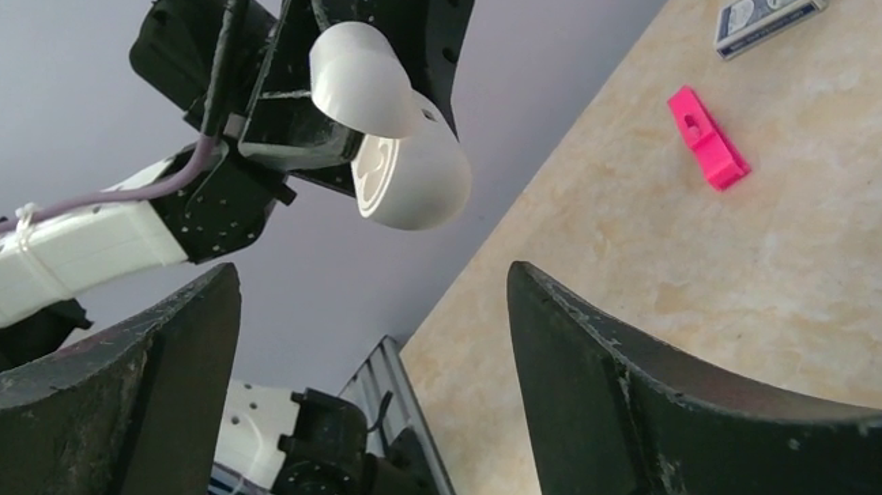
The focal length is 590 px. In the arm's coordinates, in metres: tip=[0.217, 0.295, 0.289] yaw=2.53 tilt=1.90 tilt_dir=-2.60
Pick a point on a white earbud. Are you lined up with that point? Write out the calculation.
White earbud: pixel (360, 82)
Going straight down, the gripper lands: below the image
Error right in the image ≈ 0.035 m
Error up in the image ≈ -0.003 m
Image right, in the arm's axes = (cos(yaw), sin(yaw)) = (cos(2.53), sin(2.53)) = (-0.819, 0.574)
Image up, in the arm's axes = (-sin(yaw), cos(yaw)) = (-0.574, -0.819)
Move = error right × image right + error up × image up = 0.035 × (-0.819, 0.574) + (-0.003) × (-0.574, -0.819) = (-0.027, 0.023) m
New position = tip + move = (0.217, 0.295) + (-0.027, 0.023) = (0.190, 0.318) m
Length of the move = √((-0.027)² + 0.023²) = 0.035 m
Lined up (within 0.02 m)? 0.035 ≥ 0.02, so no
